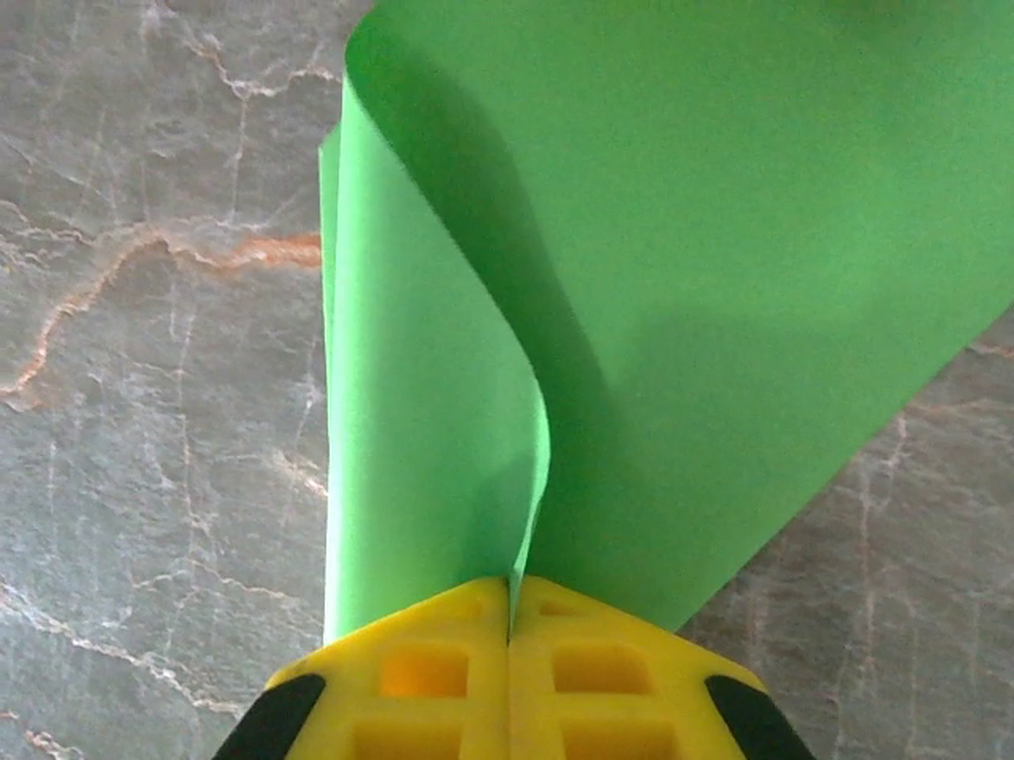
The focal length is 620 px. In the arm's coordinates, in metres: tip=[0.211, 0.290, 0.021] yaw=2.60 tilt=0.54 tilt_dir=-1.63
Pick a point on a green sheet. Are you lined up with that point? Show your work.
Green sheet: pixel (656, 249)
Going straight down, the gripper lands at: (523, 598)
Offset right in the picture: about 0.021 m
Offset up in the picture: about 0.053 m
Picture right, in the arm's axes = (cos(yaw), sin(yaw)) = (cos(2.60), sin(2.60)) = (-0.857, 0.516)
Picture up, in the arm's axes = (-sin(yaw), cos(yaw)) = (-0.516, -0.857)
Move = offset right * picture right + offset up * picture up = 0.021 * (-0.857, 0.516) + 0.053 * (-0.516, -0.857) = (-0.045, -0.035) m
New position = tip + move = (0.211, 0.290) + (-0.045, -0.035) = (0.166, 0.255) m
Distance to move = sqrt((-0.045)^2 + (-0.035)^2) = 0.057 m
Lined up (within 0.02 m)? 0.057 >= 0.02, so no
